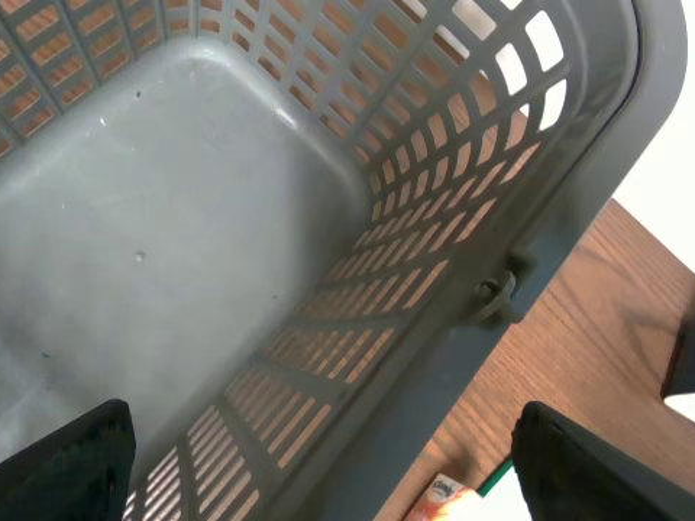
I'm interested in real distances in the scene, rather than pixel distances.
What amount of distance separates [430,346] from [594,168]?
83 mm

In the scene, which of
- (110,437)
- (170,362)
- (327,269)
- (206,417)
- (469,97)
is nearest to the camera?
(110,437)

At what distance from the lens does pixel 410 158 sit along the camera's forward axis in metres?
0.353

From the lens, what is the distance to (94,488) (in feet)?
0.262

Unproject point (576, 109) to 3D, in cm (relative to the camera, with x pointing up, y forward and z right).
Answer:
(6.3, 20.0, 9.5)

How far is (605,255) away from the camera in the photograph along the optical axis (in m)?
0.512

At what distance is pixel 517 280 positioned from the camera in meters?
0.143

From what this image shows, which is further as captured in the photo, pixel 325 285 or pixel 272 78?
pixel 272 78

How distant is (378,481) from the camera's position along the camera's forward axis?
0.121m

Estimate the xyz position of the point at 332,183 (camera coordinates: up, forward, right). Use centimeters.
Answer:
(6.8, 41.2, -1.4)

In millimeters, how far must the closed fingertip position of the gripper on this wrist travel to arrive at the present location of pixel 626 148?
143

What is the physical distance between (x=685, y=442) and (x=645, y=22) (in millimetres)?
469

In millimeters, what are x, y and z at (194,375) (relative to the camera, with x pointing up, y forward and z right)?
(-87, 347, -115)

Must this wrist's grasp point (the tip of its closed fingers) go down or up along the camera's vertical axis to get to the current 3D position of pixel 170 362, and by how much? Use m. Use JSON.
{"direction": "down", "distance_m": 0.042}

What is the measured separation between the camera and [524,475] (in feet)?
0.308

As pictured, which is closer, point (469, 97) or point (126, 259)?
point (469, 97)

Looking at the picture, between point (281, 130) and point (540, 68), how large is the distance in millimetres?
231

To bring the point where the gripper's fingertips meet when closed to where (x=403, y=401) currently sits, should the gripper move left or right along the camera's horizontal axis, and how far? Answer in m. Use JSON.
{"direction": "right", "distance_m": 0.021}

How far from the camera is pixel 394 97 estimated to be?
0.330m

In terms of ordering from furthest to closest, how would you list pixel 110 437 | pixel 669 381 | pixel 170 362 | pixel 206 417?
1. pixel 669 381
2. pixel 170 362
3. pixel 206 417
4. pixel 110 437

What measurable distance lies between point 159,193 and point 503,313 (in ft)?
0.998

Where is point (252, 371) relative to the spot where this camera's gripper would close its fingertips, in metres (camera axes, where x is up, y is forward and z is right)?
(-0.043, 0.227, -0.059)

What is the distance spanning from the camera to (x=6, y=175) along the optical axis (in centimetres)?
32.4

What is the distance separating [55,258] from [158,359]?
105mm

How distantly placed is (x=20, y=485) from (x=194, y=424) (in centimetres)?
29.2

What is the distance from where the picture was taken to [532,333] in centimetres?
46.7

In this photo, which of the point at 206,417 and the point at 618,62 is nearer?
the point at 618,62
